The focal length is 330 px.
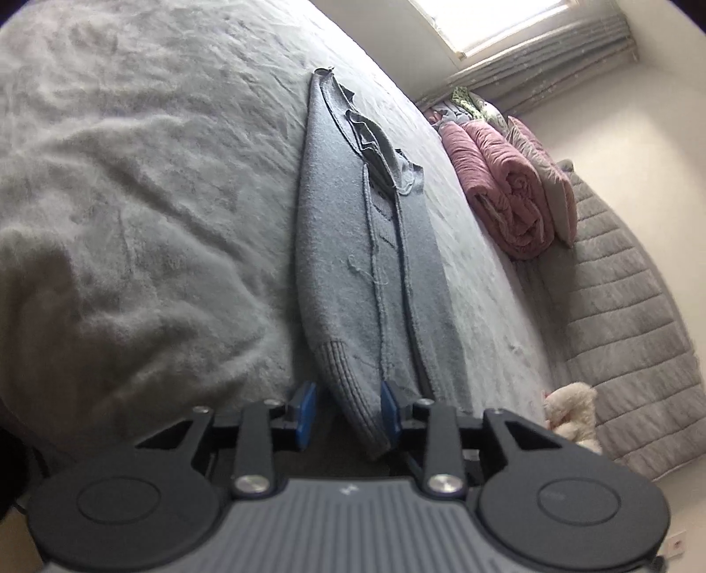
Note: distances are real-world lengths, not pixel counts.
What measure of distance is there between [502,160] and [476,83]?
4.899 feet

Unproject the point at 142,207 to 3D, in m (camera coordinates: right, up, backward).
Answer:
(-0.104, 0.052, -0.137)

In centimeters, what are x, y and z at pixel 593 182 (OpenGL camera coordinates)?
(142.0, 74.2, -141.2)

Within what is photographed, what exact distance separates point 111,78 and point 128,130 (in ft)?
0.199

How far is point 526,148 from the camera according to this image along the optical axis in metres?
1.215

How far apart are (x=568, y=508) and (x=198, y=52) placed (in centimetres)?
38.5

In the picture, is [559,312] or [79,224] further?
[559,312]

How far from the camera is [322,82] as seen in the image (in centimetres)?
40.3

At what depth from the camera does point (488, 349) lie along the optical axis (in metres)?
0.515

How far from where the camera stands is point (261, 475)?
62mm

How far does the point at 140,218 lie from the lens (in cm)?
13.5

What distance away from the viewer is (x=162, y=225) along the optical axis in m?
0.144

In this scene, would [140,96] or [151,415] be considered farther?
[140,96]

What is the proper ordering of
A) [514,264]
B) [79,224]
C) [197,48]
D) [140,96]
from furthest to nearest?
[514,264], [197,48], [140,96], [79,224]

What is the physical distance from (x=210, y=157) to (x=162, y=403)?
16.1 centimetres

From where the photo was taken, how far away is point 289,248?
0.221m

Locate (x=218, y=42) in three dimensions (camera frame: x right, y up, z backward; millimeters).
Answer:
(-146, 304, -258)

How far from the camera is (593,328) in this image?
1.011 meters

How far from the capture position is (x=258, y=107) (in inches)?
10.23

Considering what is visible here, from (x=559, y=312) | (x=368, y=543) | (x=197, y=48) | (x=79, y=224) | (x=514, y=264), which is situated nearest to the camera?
(x=368, y=543)

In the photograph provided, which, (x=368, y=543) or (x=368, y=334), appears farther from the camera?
(x=368, y=334)

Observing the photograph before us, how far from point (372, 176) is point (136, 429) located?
1.211 feet

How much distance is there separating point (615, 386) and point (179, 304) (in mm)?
1259
